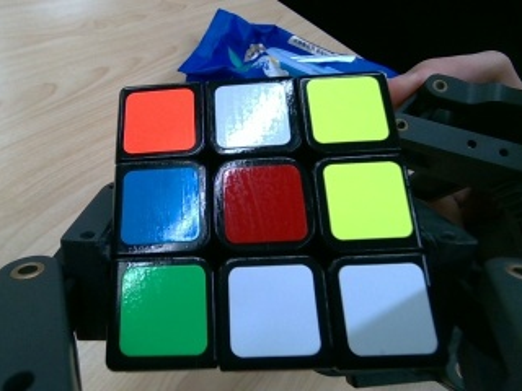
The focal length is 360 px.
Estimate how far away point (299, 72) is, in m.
0.301
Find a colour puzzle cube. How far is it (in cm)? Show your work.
Location: (271, 276)
Edge pixels: (113, 221), (416, 221)
Span in pixels = 416 - 113 = 303 px
Physical span ≈ 6.1 cm
Distance = focal length * physical span / span in pixels = 360 * 6.1 / 303 = 7.2 cm
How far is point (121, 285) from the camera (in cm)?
7.1
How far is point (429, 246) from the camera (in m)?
0.072
